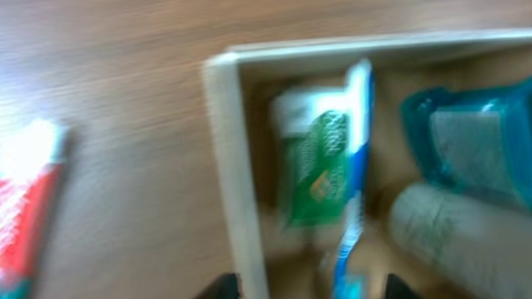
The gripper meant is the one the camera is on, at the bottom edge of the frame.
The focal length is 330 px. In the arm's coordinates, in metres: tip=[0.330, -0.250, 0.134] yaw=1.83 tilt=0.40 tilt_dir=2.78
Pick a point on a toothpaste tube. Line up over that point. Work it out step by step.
Toothpaste tube: at (30, 158)
Going straight down, the gripper lands at: (262, 192)
Error right in the image ≈ -0.134 m
Error up in the image ≈ 0.026 m
Image right, in the arm's axes = (cos(yaw), sin(yaw)) = (cos(1.83), sin(1.83)) = (-0.256, 0.967)
Image up, in the arm's axes = (-sin(yaw), cos(yaw)) = (-0.967, -0.256)
Move = error right × image right + error up × image up = -0.134 × (-0.256, 0.967) + 0.026 × (-0.967, -0.256) = (0.009, -0.136) m
Target = tip + move = (0.330, -0.250) + (0.009, -0.136) = (0.339, -0.386) m
Length of the move = √(0.009² + (-0.136)²) = 0.136 m
Already lined up (within 0.02 m)? 0.136 ≥ 0.02, so no
